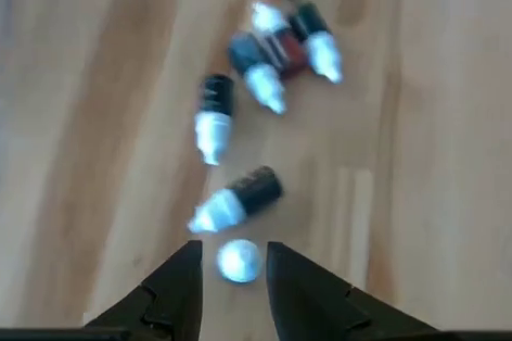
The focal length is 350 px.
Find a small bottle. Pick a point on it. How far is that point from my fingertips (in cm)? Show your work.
Where the fingertips would meet: pixel (240, 260), depth ≈ 11.0 cm
Small bottle: pixel (252, 193), depth ≈ 17.5 cm
Ahead = object depth - fingertip depth = 17.5 - 11.0 = 6.5 cm
Right of the fingertips ≈ 1.2 cm
Down from the fingertips ≈ -2.1 cm
Straight-line distance = sqrt(ahead^2 + right^2 + down^2) = sqrt(6.5^2 + 1.2^2 + (-2.1)^2) = 6.9 cm
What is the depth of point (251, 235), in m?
0.185
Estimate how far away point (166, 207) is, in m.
0.190
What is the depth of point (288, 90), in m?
0.208
